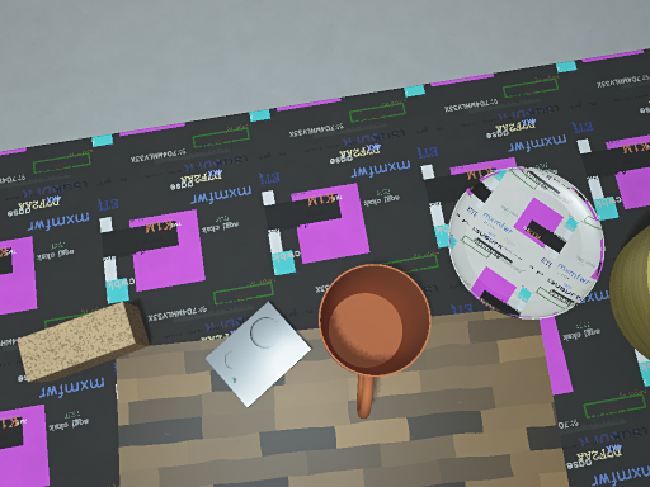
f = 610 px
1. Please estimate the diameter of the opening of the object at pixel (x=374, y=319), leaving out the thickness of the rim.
9 cm
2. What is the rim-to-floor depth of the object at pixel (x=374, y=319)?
12 cm
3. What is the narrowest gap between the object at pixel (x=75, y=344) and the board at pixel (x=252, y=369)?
6 cm
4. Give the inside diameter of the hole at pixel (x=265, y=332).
3 cm
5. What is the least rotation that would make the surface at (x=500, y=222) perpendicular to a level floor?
90 deg
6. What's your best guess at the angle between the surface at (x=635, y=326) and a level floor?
83 deg
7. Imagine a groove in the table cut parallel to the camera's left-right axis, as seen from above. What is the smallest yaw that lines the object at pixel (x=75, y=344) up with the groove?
20 deg
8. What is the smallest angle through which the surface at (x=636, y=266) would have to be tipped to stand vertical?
5 deg
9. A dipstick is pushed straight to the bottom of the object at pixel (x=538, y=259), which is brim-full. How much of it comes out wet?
1 cm
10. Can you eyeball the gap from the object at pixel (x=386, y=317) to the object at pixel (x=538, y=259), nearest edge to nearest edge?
7 cm
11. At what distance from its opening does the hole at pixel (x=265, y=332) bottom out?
1 cm
